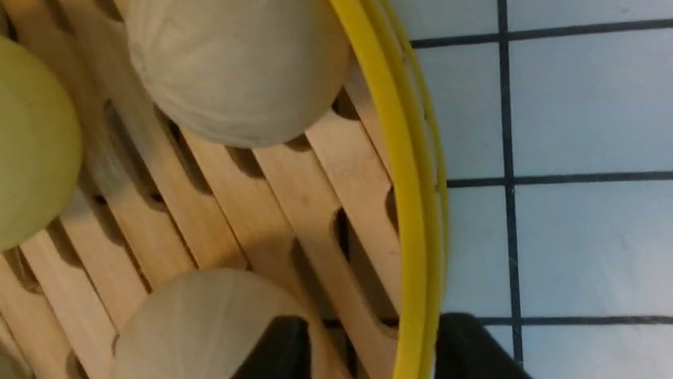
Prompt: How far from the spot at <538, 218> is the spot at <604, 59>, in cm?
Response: 4.6 centimetres

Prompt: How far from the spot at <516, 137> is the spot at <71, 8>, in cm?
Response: 12.1 centimetres

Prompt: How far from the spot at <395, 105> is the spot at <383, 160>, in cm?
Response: 3.9 centimetres

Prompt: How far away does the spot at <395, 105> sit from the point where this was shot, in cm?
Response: 13.5 centimetres

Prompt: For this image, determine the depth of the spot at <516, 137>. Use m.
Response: 0.193 metres

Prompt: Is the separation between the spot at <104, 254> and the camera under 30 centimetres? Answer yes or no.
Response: yes

